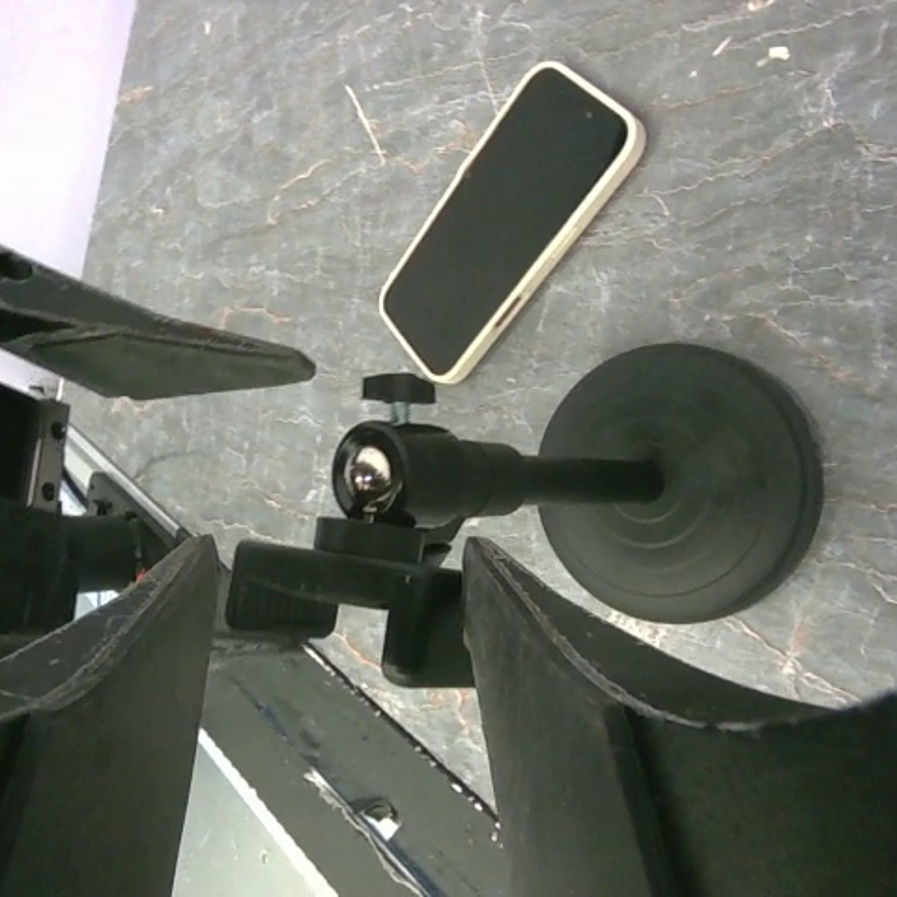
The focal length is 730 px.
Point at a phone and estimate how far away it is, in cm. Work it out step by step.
Pixel: (563, 144)
Endpoints: (411, 358), (600, 91)
Size in the image = sqrt((600 - 411)^2 + (358 - 91)^2) = 327 px
True size ≈ 15.1 cm
Distance = focal length * true size / size in the image = 730 * 15.1 / 327 = 33.7 cm
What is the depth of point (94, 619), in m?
0.100
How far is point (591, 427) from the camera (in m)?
0.309
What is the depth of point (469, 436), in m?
0.375
